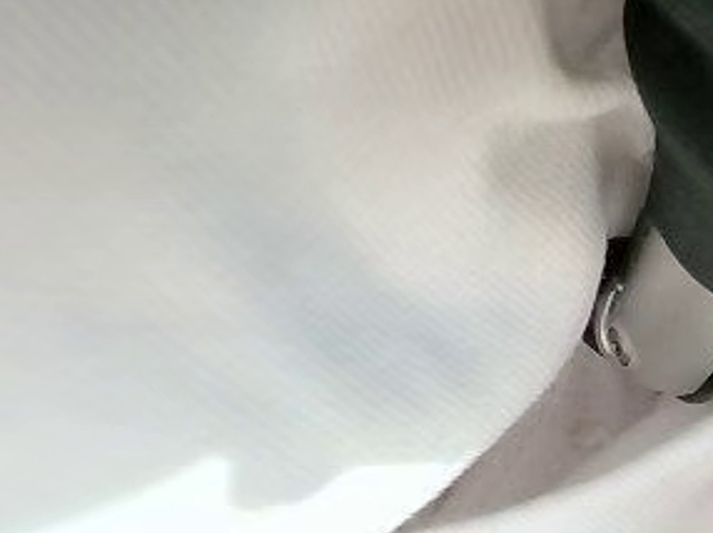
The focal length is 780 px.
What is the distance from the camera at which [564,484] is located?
0.279 feet

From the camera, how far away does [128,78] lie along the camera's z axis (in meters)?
0.079

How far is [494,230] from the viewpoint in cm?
6.8

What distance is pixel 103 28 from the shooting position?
3.07 inches

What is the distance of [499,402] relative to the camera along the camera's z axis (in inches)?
2.89

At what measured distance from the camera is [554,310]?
0.071 metres
